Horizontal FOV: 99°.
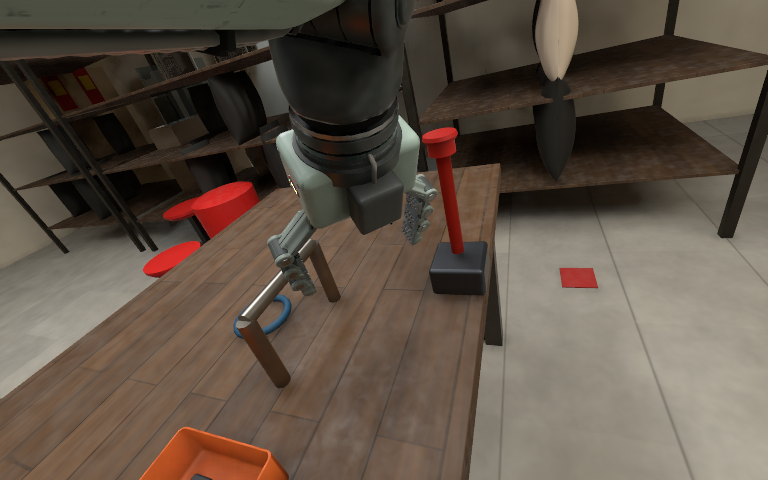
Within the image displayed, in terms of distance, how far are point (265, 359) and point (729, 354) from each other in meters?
1.561

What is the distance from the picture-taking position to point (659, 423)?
104.0 centimetres

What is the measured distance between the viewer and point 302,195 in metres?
0.201

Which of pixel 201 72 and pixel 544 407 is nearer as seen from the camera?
pixel 544 407

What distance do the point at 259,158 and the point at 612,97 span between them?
3.294 metres

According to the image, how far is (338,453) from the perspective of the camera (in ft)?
1.402

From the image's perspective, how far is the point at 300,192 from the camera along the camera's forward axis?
0.201 metres

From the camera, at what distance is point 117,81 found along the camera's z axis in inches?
181.16

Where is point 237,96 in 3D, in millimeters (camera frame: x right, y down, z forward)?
(-984, -964, 2219)

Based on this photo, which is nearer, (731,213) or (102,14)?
(102,14)

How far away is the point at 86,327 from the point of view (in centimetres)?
241.7

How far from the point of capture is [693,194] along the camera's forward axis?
1.983 m

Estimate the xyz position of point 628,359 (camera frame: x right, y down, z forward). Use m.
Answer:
(0.915, 0.447, 1.236)

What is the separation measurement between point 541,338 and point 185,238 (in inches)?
136.75

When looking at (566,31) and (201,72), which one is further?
(201,72)

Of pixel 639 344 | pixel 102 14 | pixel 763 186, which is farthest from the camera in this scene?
pixel 763 186

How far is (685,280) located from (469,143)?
5.582ft

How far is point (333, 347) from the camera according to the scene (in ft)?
1.922

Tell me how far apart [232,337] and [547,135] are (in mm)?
1654

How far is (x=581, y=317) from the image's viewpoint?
1.443m

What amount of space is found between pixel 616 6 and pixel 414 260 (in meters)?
3.165

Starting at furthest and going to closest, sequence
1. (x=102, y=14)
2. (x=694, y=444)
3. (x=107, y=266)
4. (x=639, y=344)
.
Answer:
(x=107, y=266) > (x=639, y=344) > (x=694, y=444) > (x=102, y=14)

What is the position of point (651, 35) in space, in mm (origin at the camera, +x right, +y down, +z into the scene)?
(2124, -1624, 2622)
